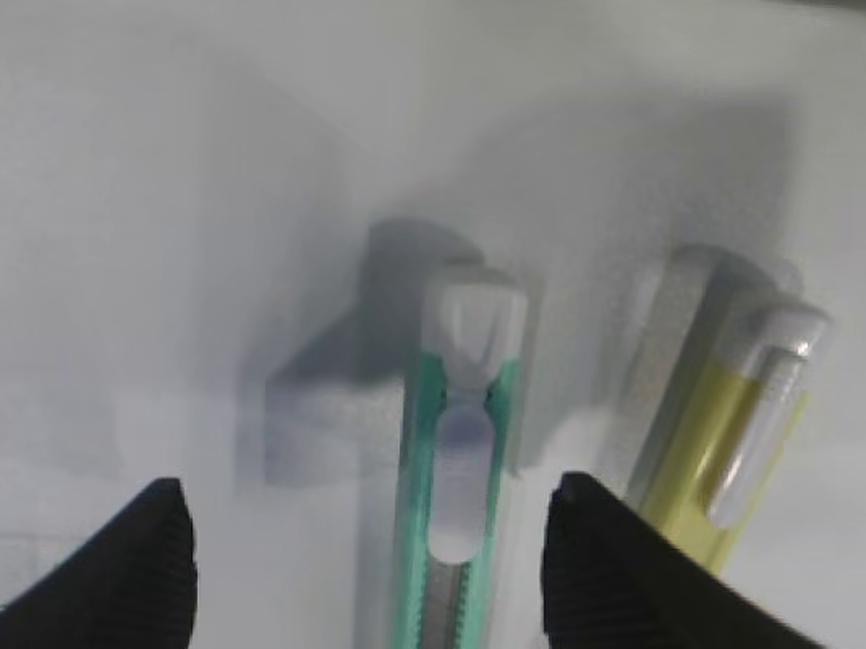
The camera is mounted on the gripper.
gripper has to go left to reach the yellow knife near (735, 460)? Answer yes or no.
No.
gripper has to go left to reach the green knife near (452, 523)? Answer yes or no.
No.
